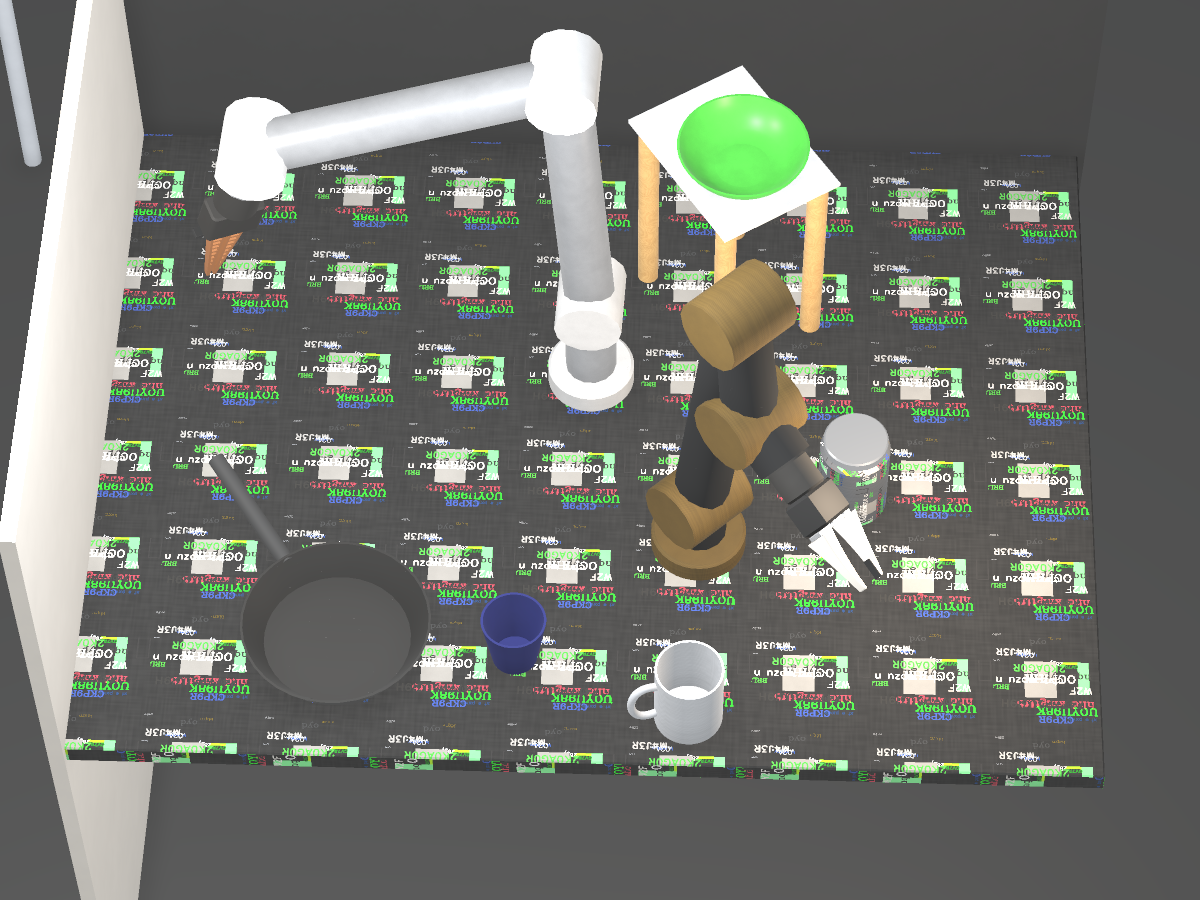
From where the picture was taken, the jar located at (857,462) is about 500 cm away.
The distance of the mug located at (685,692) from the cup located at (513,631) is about 23 cm.
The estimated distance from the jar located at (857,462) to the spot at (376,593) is 63 cm.
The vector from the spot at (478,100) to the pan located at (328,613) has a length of 72 cm.
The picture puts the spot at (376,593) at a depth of 505 cm.
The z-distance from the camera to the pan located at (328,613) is 504 cm.
